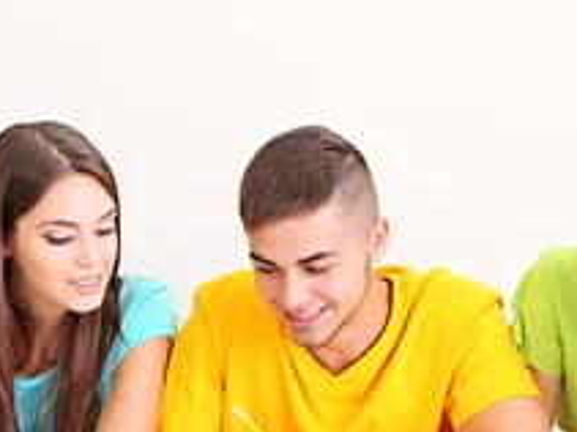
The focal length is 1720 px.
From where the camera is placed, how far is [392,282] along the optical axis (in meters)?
2.42

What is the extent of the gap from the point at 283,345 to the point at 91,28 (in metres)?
1.24

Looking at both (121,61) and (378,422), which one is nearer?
(378,422)

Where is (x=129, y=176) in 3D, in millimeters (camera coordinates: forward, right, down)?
(3400, -314, -78)

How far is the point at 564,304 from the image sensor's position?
2384mm

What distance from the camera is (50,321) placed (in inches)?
95.5

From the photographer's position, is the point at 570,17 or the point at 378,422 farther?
the point at 570,17

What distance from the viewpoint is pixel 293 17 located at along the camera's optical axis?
3.45m

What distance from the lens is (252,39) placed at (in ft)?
11.3

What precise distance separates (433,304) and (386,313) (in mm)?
64

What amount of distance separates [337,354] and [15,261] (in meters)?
0.47

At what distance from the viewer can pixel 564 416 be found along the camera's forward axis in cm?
244

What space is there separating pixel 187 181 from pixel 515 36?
72cm

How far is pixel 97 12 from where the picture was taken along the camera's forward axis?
3.41 meters

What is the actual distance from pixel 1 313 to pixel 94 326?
13cm

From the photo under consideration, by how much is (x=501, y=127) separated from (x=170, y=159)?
2.18ft

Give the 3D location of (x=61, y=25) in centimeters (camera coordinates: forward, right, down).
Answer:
(340, -45, -38)

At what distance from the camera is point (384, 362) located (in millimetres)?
2336

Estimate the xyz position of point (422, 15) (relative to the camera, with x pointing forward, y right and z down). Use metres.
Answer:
(3.47, 0.27, -0.40)

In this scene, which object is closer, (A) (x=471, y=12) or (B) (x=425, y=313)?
(B) (x=425, y=313)

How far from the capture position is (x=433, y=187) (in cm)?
347
